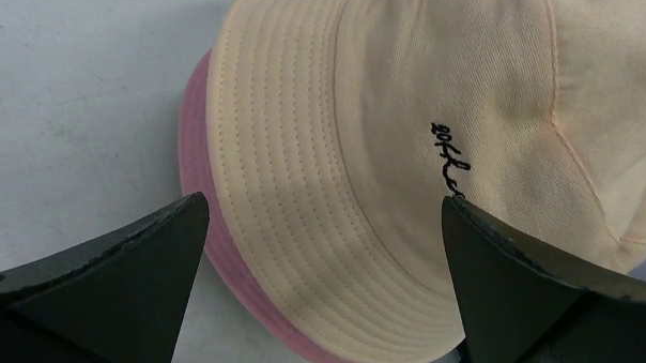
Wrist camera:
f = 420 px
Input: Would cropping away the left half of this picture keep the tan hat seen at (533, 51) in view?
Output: yes
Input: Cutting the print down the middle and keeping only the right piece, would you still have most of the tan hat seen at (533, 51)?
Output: yes
